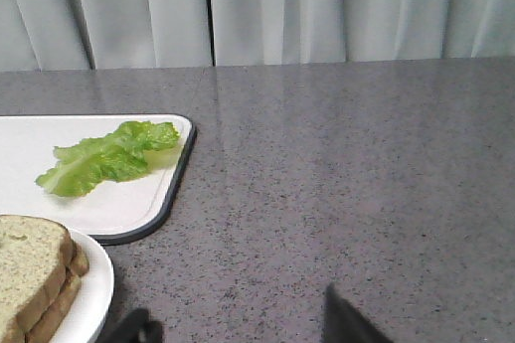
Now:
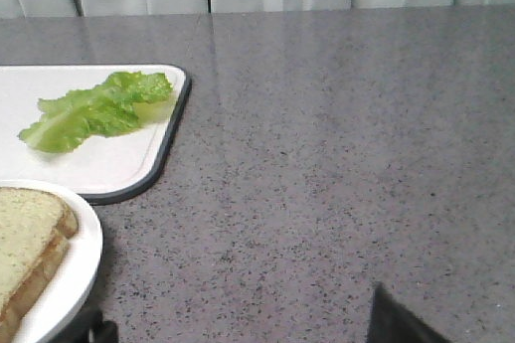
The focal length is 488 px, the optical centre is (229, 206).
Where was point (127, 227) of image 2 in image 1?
[137, 266]
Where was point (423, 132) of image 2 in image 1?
[413, 177]
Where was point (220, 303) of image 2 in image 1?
[224, 337]
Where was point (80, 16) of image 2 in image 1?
[92, 69]
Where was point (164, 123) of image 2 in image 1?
[171, 169]
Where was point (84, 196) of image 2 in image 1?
[95, 237]
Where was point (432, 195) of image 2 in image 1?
[423, 236]
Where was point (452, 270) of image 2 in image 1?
[442, 306]
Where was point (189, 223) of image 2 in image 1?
[195, 262]
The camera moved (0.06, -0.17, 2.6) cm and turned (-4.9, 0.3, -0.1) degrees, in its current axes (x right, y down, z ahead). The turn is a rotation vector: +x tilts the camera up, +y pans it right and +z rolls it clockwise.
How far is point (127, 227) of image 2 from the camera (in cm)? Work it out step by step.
In image 1: (137, 266)
Lens distortion: small
With the camera's turn undone = (137, 266) rotated by (4.9, -0.3, 0.1) degrees = (135, 224)
Disparity in x = 135 - 127 = 8 px, too small to triangulate
Depth by eye: about 36.8 cm
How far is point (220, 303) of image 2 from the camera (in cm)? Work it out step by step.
In image 1: (224, 337)
Lens distortion: small
With the camera's turn undone = (224, 337) rotated by (4.9, -0.3, 0.1) degrees = (221, 293)
Disparity in y = 293 - 303 = -10 px
Pixels from centre = 293 - 206 = 87 px
Depth = (focal length * move down - pixels from centre * move ahead) / disparity = (488 * (-0.17) - 87 * 2.6) / (-10) = (-82.96 - 226.2) / (-10) = -309.16 / (-10) = 30.9 cm
